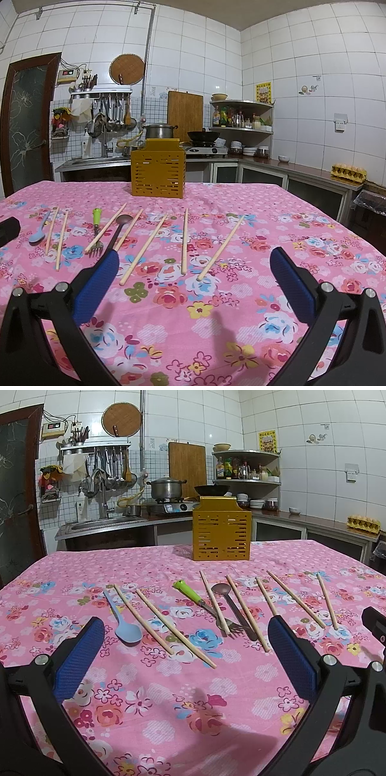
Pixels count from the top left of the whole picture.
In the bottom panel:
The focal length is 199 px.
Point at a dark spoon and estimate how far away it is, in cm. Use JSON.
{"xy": [232, 604], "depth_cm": 30.8}
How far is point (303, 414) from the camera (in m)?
1.324
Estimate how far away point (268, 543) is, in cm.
66.6
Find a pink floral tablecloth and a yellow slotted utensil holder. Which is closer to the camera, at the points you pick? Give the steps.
Pink floral tablecloth: pixel (153, 712), depth ≈ 13.7 cm
Yellow slotted utensil holder: pixel (221, 533), depth ≈ 49.3 cm
Compare the depths: 13.7 < 49.3
Closer to the camera: pink floral tablecloth
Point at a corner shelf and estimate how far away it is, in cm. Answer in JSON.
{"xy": [246, 469], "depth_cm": 180.9}
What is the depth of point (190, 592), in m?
0.339
